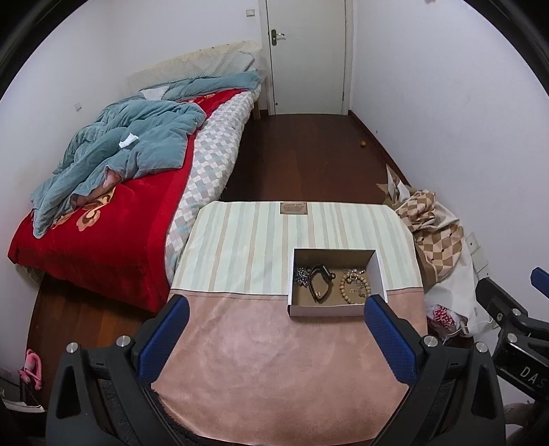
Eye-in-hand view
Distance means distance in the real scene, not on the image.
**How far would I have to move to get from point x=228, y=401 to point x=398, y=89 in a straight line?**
1.80 m

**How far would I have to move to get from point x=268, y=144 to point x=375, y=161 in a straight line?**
0.92 m

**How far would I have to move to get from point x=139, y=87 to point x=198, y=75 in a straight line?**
0.78 m

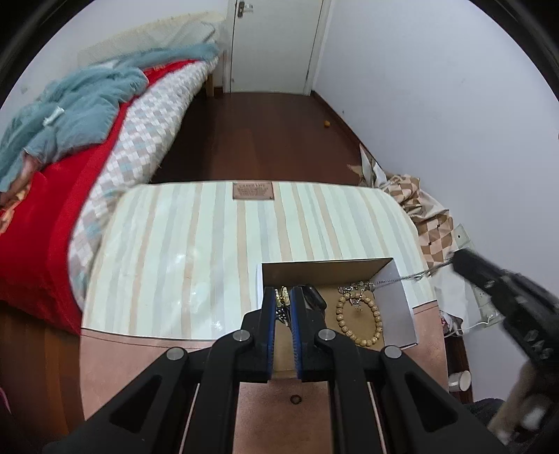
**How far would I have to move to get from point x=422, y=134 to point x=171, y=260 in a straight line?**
1.13 m

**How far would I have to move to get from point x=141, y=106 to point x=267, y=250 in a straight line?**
0.66 m

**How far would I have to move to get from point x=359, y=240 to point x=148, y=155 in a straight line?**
0.52 m

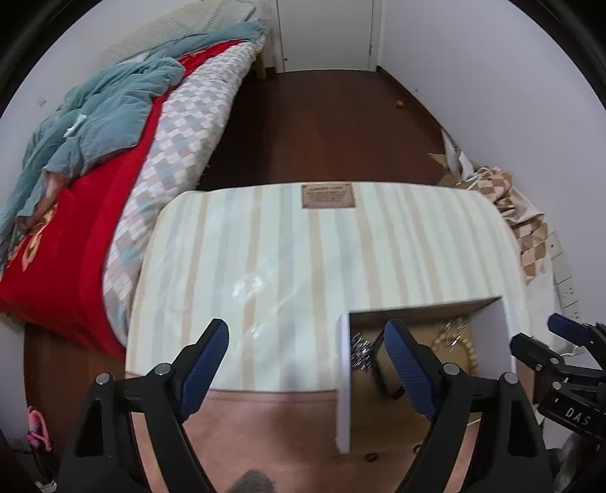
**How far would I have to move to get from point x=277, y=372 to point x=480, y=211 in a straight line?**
0.39 m

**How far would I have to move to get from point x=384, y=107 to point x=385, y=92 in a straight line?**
0.30 m

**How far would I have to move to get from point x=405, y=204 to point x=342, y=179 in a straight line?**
0.69 m

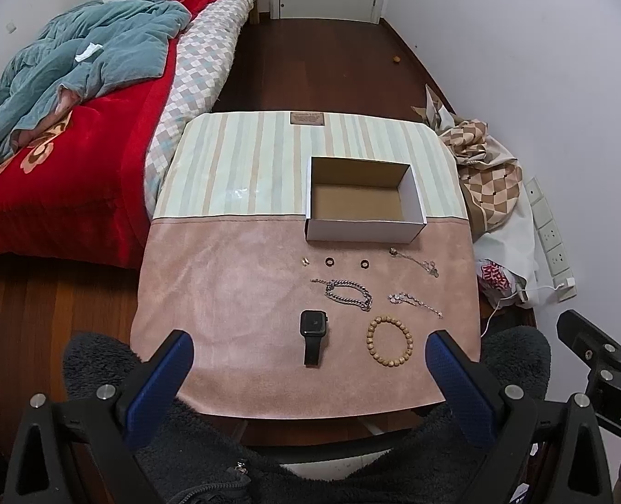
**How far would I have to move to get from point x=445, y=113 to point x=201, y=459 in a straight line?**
1.30 m

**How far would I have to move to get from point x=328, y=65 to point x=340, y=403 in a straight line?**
1.73 m

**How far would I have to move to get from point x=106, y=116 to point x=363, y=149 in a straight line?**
0.62 m

